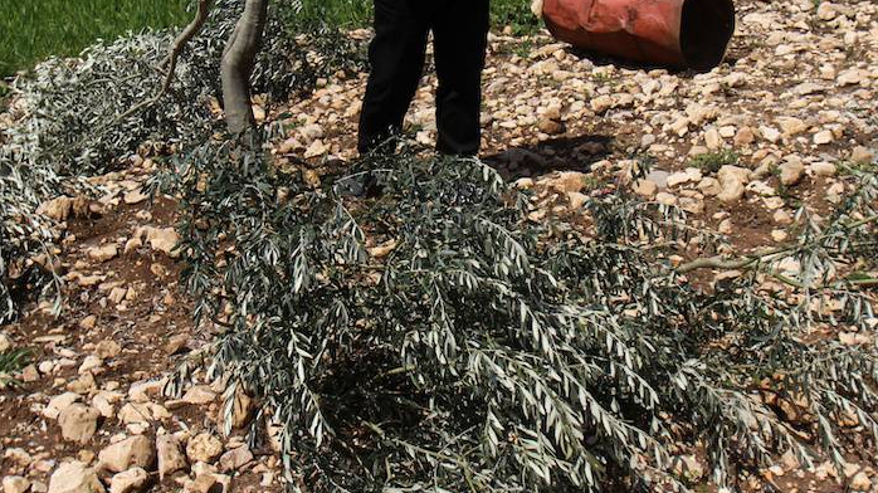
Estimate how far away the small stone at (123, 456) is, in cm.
317.0
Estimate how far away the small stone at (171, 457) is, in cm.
319.3
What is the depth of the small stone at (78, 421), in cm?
332.0
